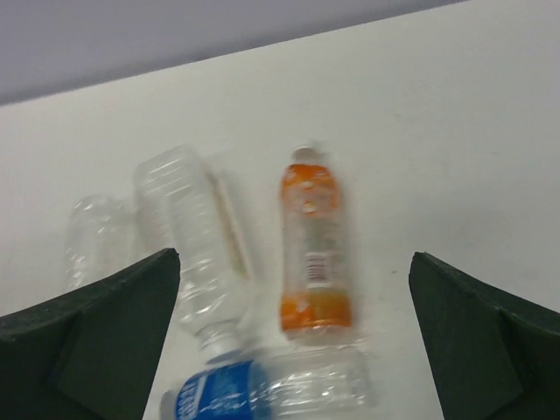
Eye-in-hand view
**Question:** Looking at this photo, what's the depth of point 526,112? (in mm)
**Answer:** 421 mm or so.

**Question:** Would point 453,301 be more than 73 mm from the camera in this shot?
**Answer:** Yes

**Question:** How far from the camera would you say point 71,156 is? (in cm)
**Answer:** Maybe 58 cm.

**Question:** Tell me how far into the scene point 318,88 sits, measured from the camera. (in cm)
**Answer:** 51 cm.

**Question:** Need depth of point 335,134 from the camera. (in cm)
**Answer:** I'd say 48 cm.

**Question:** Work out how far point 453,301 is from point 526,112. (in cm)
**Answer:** Approximately 42 cm.

